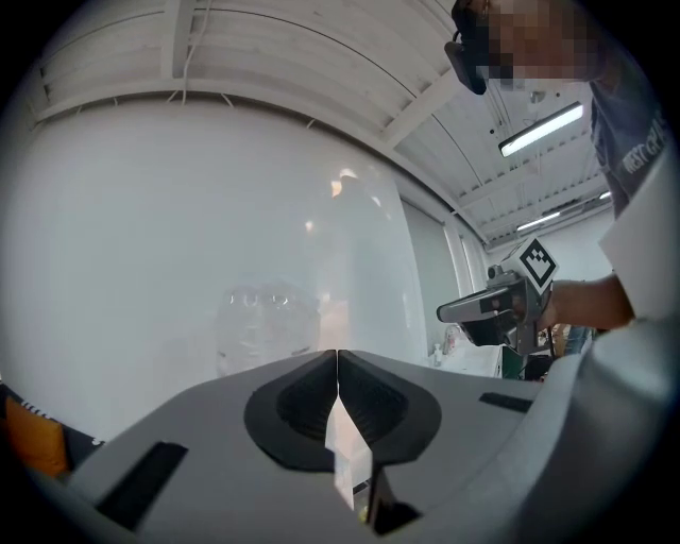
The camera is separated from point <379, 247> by 102.3 cm.
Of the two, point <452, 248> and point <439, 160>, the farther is point <452, 248>.
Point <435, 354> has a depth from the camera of 101.0 cm.
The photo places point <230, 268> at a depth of 55.4 cm.
